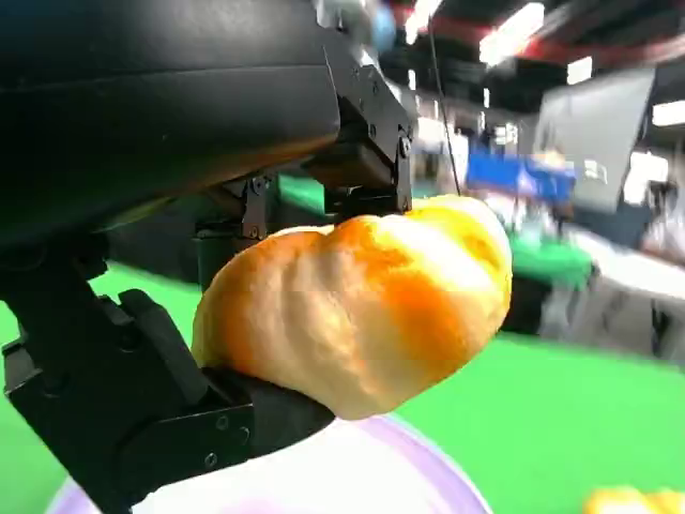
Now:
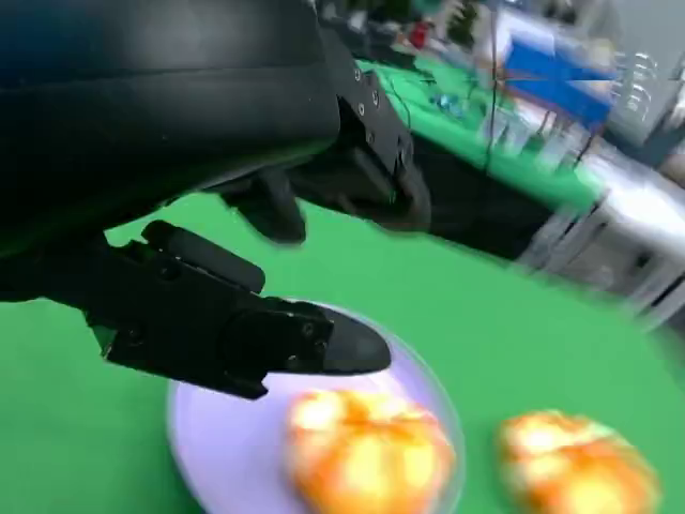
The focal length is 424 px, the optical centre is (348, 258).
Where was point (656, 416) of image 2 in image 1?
out of view
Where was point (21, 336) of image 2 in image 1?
out of view
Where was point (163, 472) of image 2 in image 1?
out of view
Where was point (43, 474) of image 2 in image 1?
out of view
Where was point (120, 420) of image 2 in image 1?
out of view
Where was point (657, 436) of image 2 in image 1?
out of view
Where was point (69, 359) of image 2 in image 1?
out of view
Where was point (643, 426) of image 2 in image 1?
out of view
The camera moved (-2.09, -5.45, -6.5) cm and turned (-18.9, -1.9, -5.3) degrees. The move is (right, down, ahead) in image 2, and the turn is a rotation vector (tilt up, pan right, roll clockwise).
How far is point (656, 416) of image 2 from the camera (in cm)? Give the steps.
Match in image 1: out of view, so can't triangulate
Depth ≈ 39.3 cm
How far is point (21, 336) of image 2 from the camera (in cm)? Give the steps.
Match in image 1: out of view, so can't triangulate
Depth ≈ 28.0 cm
